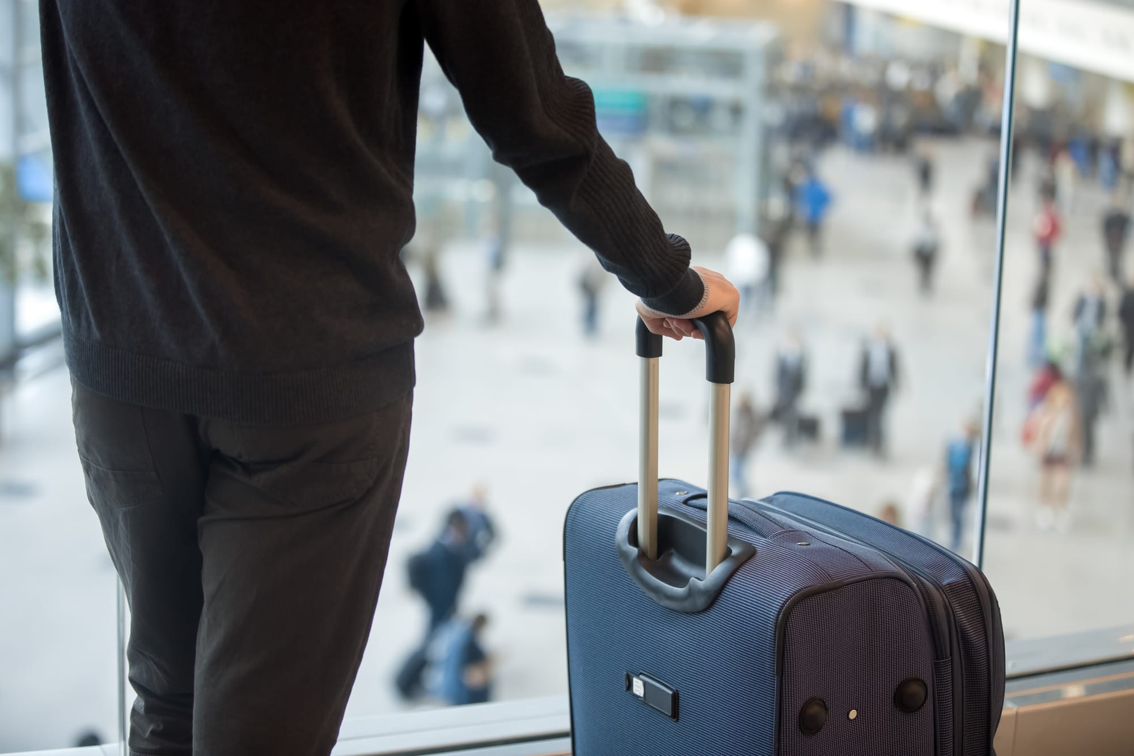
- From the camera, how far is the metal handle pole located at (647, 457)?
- 1.86 m
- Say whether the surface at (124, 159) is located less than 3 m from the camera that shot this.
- yes
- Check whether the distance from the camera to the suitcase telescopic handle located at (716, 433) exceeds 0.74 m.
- yes
